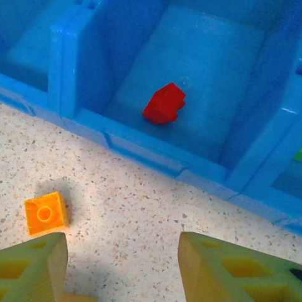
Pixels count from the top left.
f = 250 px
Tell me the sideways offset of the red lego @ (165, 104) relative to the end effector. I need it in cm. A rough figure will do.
4 cm right
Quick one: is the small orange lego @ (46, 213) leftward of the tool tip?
yep
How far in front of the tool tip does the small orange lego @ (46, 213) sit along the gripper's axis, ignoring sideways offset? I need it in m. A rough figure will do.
0.10 m
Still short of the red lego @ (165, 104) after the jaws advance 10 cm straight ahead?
yep
